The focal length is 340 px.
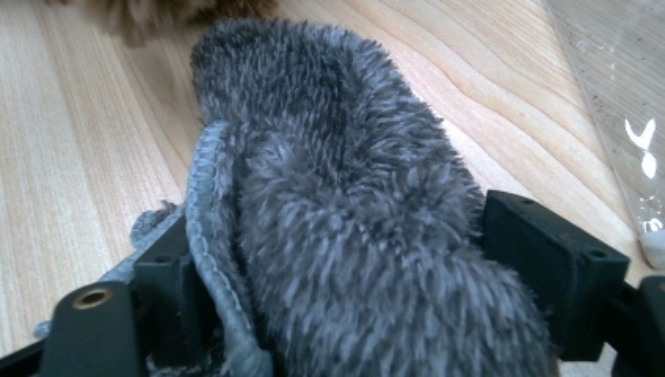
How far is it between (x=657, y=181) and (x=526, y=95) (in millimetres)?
56

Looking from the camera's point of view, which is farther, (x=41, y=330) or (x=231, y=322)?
(x=41, y=330)

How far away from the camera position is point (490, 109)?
0.462ft

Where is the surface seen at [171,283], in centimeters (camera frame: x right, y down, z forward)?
(-3.1, 1.8, 6.5)

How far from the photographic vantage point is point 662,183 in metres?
0.124

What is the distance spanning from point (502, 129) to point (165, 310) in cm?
13.2

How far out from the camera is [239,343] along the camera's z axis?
0.064 meters

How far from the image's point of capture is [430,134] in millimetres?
92

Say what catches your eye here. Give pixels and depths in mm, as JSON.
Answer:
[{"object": "cloth", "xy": [330, 118], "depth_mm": 106}]

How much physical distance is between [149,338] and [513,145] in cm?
13.4

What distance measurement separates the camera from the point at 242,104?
109 mm

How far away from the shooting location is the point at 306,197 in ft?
0.245

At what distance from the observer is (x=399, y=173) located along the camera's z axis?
8.6 cm

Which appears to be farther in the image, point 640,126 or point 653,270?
point 640,126

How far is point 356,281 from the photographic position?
0.200 ft

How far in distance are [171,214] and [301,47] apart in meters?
0.069

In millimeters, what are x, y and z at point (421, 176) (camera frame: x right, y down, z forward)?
(22, -3, 85)

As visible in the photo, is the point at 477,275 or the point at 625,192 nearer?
the point at 477,275
